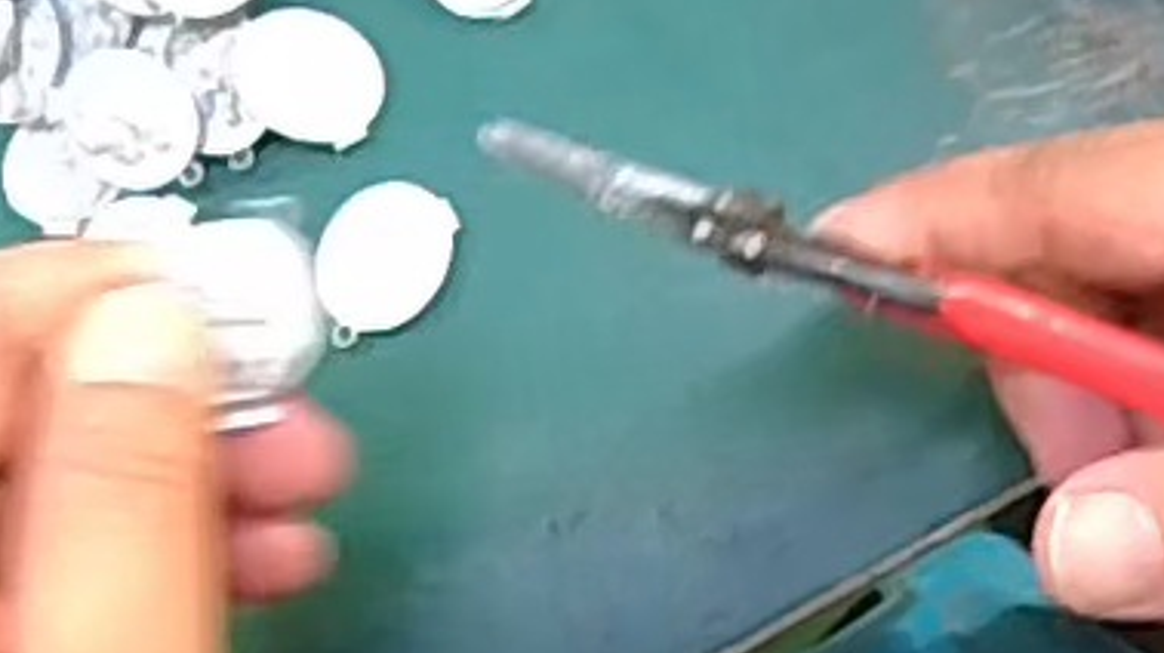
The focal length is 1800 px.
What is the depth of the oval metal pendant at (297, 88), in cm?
30.7
